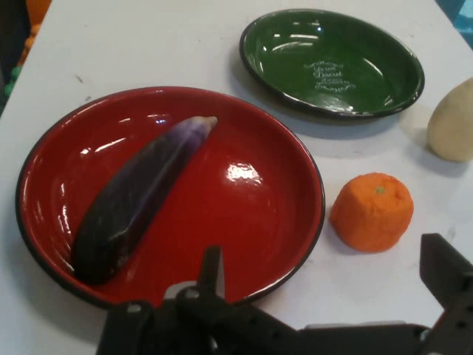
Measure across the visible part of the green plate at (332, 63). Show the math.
True span ≈ 21.9 cm
Edges: (241, 37), (422, 90)
Span in pixels = √((422 − 241)² + (90 − 37)²) = 189 px
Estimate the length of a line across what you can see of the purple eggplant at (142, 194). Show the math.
True span ≈ 4.5 cm
Edges: (113, 176), (160, 206)
Span in pixels = √((160 − 113)² + (206 − 176)²) = 56 px
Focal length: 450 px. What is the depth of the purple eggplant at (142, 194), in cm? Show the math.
Distance from the camera = focal length × true span / span in pixels = 450 × 4.5 / 56 = 36.2 cm
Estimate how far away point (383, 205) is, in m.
0.362
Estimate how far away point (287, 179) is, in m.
0.414
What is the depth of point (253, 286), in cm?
32.4
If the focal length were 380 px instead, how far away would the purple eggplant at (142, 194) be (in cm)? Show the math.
Distance from the camera = focal length × true span / span in pixels = 380 × 4.5 / 56 = 30.5 cm
